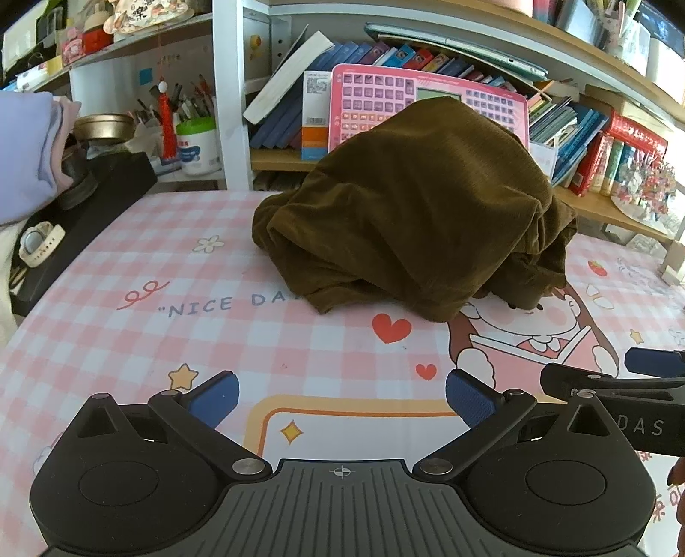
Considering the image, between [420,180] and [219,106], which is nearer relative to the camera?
[420,180]

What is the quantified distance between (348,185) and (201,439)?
24.9cm

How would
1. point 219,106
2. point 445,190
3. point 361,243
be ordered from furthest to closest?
1. point 219,106
2. point 361,243
3. point 445,190

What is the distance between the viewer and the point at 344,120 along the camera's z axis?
0.39m

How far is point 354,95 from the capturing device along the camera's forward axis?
1.260 ft

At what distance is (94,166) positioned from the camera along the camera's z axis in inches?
16.55

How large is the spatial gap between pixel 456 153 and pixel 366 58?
33.3cm

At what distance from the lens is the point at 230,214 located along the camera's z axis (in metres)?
0.41

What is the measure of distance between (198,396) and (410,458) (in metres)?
0.15

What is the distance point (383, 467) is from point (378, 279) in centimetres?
21.6

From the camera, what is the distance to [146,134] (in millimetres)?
512

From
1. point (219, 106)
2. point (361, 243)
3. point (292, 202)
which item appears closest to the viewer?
point (361, 243)

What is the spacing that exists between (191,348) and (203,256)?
0.13 m

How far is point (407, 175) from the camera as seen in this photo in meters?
0.23

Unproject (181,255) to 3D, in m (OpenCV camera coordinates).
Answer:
(-0.190, -0.047, 0.338)

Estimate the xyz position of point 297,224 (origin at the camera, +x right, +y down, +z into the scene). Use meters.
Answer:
(-0.040, -0.061, 0.271)

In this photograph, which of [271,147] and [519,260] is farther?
[271,147]

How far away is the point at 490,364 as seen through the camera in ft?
0.80

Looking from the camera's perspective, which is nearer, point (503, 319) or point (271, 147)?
point (503, 319)

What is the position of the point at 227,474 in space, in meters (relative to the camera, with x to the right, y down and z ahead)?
(-0.024, 0.037, 0.055)

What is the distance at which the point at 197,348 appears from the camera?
0.792ft

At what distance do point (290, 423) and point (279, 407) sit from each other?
0.01 m

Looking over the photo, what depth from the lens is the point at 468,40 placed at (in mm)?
391
